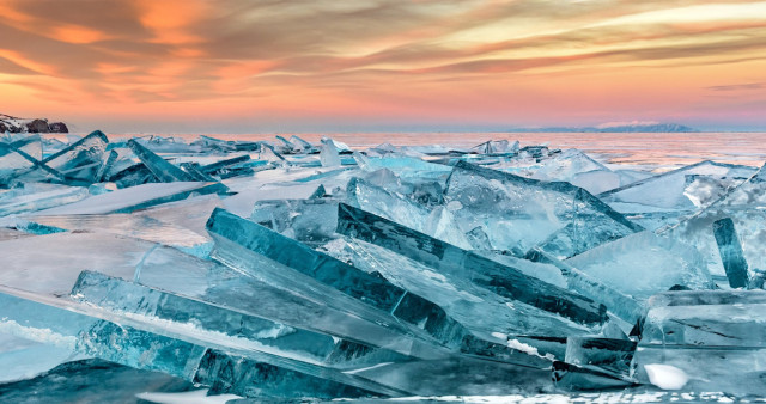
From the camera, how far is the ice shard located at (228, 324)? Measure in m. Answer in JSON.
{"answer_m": 2.56}
